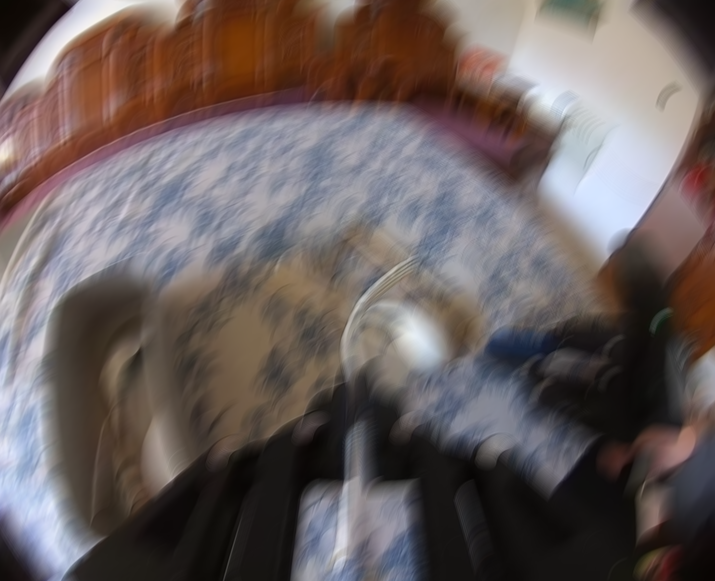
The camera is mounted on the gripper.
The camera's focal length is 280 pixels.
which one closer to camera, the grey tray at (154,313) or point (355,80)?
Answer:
The grey tray at (154,313) sits closer.
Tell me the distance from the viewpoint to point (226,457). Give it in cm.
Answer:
Around 6 cm.
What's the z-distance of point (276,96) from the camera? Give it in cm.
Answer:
The depth is 92 cm.
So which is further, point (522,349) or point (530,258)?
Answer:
Point (530,258), I'd say.
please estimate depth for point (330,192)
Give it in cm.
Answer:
That's 33 cm.
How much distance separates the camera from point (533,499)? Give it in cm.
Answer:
5 cm or so.
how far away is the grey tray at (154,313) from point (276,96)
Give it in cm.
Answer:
121 cm or so.
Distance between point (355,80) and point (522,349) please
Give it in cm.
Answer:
About 90 cm.
